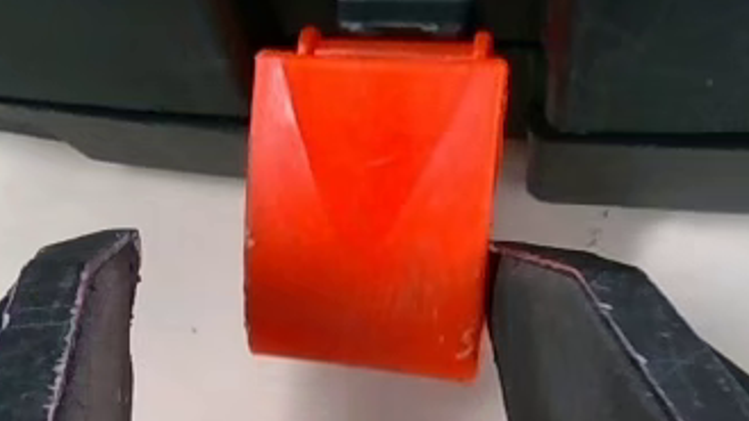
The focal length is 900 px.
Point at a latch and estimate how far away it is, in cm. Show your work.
Position in the image: (372, 208)
Opposite edges: (350, 365), (386, 39)
Size in the image = sqrt((386 - 350)**2 + (365 - 39)**2) = 328 px
Actual size ~ 3.6 cm
Distance = focal length * actual size / size in the image = 900 * 3.6 / 328 = 9.9 cm
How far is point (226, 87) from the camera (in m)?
0.111
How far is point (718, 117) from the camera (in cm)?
9.7
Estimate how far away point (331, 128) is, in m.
0.099
